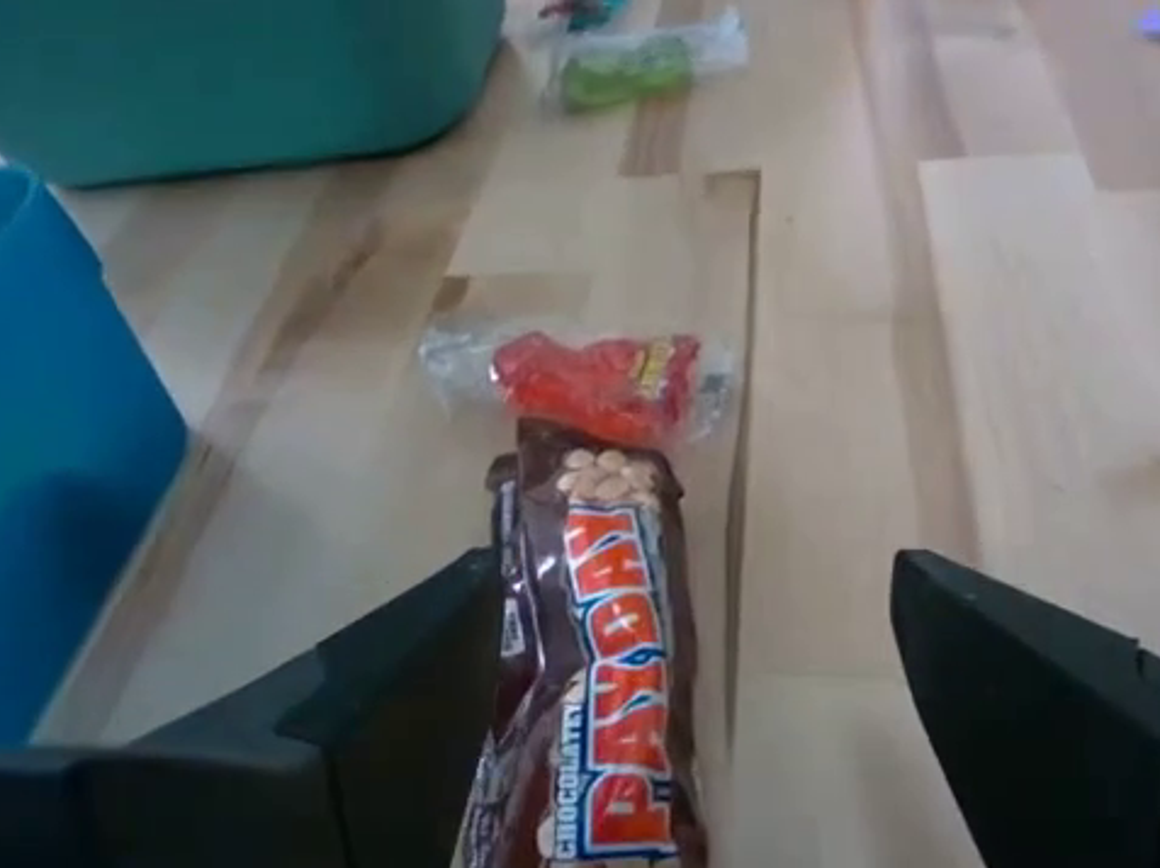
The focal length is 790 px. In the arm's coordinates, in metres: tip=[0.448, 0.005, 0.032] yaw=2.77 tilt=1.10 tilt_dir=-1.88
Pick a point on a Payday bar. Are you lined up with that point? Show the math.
Payday bar: at (594, 638)
Where the gripper would land if lowered straight down: (717, 692)
Gap right in the picture ≈ -0.018 m
Gap up in the picture ≈ 0.002 m
Picture right, in the arm's axes = (cos(yaw), sin(yaw)) = (cos(2.77), sin(2.77)) = (-0.932, 0.363)
Picture up, in the arm's axes = (-sin(yaw), cos(yaw)) = (-0.363, -0.932)
Move = gap right × picture right + gap up × picture up = -0.018 × (-0.932, 0.363) + 0.002 × (-0.363, -0.932) = (0.016, -0.008) m
Goal = tip + move = (0.448, 0.005) + (0.016, -0.008) = (0.464, -0.003) m
Length of the move = √(0.016² + (-0.008)²) = 0.018 m
Lined up (within 0.02 m)? 0.018 < 0.02, so yes
